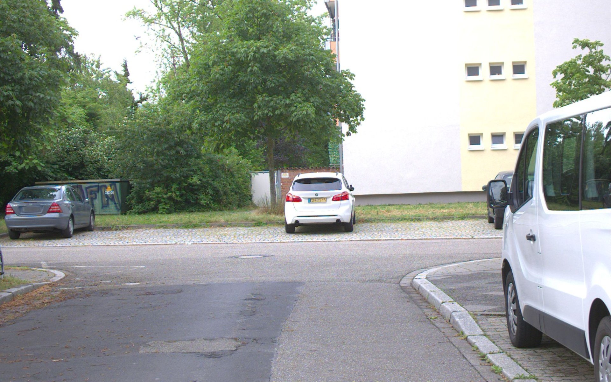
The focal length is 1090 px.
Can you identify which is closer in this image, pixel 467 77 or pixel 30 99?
pixel 30 99

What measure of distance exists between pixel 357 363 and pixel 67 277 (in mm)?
10125

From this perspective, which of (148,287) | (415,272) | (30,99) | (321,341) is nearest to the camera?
(321,341)

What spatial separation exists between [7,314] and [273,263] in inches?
251

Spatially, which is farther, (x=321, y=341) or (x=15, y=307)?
(x=15, y=307)

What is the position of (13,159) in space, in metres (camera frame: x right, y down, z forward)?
(-10.79, -1.04, 40.59)

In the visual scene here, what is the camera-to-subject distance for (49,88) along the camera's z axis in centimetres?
3008

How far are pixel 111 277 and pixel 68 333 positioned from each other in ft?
21.5

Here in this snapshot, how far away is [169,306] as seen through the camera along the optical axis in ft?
43.1

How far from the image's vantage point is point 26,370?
9.22m

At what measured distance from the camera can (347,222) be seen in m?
28.1

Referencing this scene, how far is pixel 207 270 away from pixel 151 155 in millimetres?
23495

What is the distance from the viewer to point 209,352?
9.62m

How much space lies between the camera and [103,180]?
44.0 meters

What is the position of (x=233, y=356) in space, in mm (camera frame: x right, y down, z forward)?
(-607, 1452, 9428)

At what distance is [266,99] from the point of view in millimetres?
32237

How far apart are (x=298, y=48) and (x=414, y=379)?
972 inches

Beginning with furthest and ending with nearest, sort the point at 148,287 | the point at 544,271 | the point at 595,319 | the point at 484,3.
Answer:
the point at 484,3 → the point at 148,287 → the point at 544,271 → the point at 595,319

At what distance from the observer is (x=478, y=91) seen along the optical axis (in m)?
43.4

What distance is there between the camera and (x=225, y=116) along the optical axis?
32.4m

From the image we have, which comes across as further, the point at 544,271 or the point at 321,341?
the point at 321,341

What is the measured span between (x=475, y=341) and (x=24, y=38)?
23633mm

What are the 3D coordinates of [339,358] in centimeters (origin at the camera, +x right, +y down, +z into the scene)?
(30, 143, 917)
